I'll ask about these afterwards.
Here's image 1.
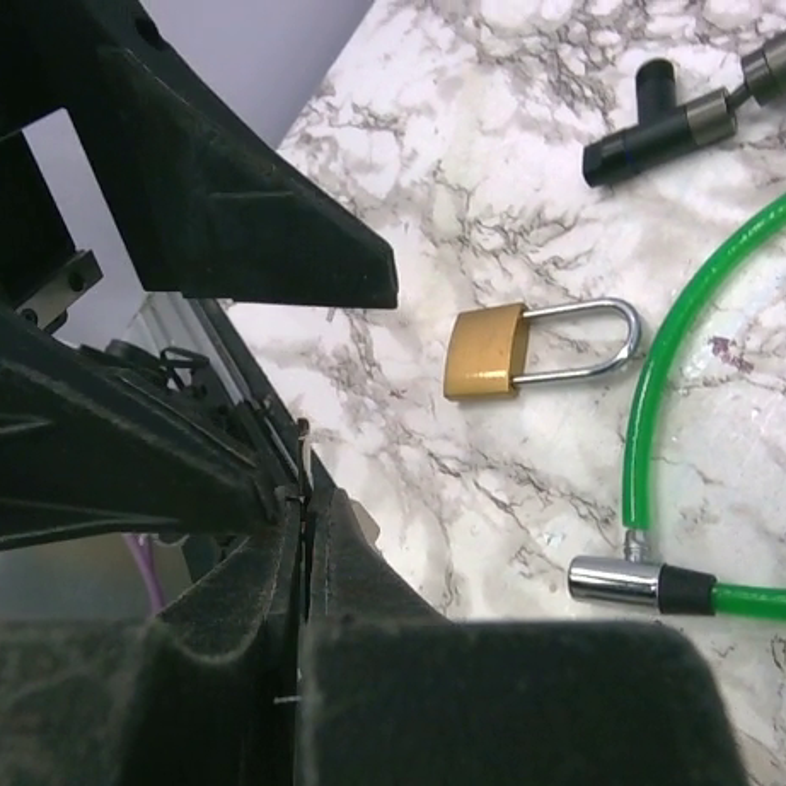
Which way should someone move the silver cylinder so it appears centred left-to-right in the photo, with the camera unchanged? Left
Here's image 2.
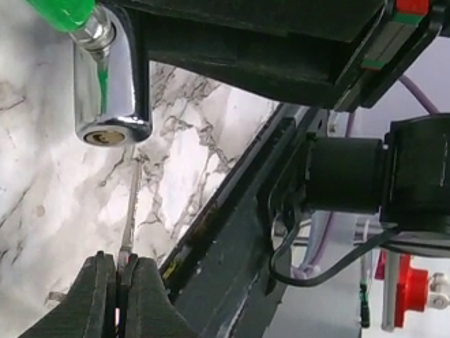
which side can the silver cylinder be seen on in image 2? Left
